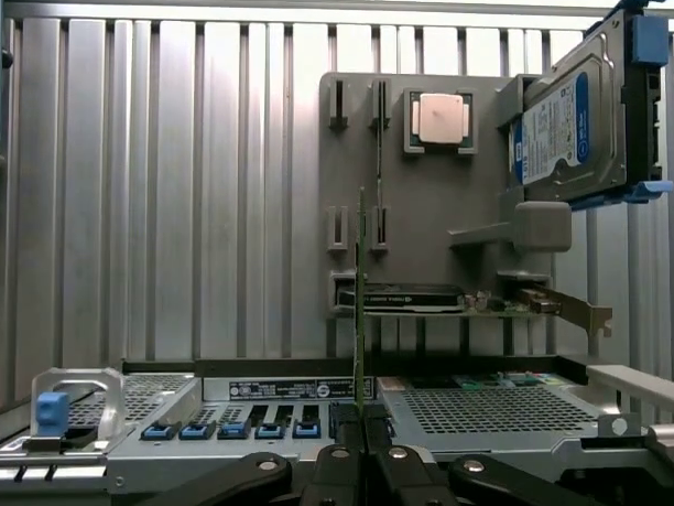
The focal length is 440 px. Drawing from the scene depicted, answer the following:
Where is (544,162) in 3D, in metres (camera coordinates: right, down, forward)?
(0.155, -0.067, 0.322)

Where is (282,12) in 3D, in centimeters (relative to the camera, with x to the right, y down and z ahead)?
(-5.0, -21.9, 39.3)

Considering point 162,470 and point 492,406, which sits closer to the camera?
point 162,470

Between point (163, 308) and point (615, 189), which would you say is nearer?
point (615, 189)

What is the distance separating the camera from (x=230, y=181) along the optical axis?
38.5cm

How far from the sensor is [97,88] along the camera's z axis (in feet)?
1.257

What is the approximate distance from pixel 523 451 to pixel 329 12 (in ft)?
1.248

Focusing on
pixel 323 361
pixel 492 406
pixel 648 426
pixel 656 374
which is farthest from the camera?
pixel 656 374

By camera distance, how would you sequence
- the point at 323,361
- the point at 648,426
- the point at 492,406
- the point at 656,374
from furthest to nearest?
the point at 656,374, the point at 323,361, the point at 492,406, the point at 648,426

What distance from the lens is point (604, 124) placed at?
25.6 centimetres

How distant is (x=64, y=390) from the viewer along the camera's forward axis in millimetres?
254

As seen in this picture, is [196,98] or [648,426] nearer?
[648,426]

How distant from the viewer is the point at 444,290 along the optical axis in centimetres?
32.3

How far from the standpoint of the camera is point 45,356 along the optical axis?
372mm

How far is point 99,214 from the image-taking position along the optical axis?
380 millimetres

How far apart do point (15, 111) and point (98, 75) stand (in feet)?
0.257

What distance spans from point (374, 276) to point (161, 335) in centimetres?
19.4

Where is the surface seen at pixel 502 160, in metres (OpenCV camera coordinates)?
(0.149, -0.083, 0.389)

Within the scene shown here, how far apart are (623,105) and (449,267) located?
18.2cm

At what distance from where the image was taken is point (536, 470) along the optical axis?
8.57 inches

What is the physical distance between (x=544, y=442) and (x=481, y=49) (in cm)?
33.7

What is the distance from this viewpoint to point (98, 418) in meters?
0.262

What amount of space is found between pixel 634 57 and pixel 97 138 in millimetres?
404
